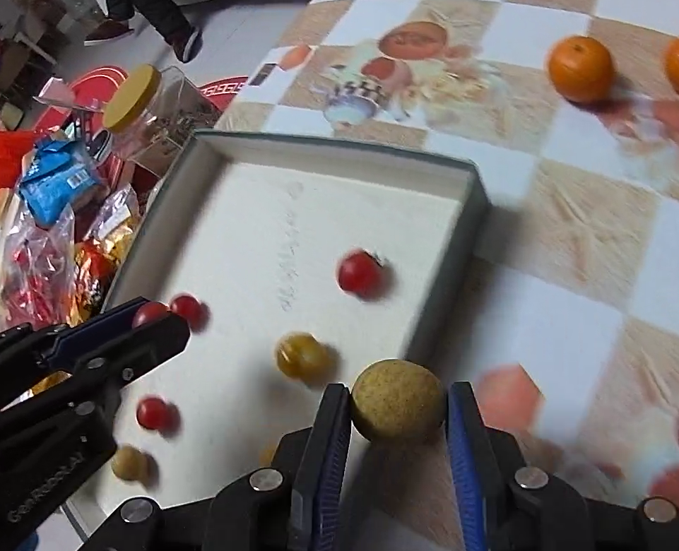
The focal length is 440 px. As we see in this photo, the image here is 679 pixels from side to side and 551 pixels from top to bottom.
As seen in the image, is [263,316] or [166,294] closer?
[263,316]

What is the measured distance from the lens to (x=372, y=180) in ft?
0.772

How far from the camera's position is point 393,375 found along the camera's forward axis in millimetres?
114

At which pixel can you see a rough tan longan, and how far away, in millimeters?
[398, 401], 110 millimeters

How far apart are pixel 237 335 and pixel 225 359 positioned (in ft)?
0.051

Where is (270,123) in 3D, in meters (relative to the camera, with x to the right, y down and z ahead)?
(-0.053, -0.111, 0.305)

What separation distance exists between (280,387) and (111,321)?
0.091 metres

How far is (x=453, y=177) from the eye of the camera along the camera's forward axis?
19.4 centimetres

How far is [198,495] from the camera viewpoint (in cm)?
21.9

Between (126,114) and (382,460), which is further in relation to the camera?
(126,114)

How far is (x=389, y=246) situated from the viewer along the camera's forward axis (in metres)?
0.218

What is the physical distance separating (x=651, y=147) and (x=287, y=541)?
8.90 inches

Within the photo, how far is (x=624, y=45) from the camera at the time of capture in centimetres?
19.5

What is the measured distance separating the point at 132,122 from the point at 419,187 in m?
0.447

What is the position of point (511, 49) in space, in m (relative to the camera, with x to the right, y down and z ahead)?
(0.104, -0.144, 0.231)

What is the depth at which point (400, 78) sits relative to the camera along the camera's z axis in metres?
0.264

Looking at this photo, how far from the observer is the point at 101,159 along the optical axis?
69.7 cm

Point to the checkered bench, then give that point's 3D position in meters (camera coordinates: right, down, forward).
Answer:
(654, 244), at (0.140, -0.015, 0.158)

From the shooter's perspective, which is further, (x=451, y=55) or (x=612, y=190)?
(x=451, y=55)
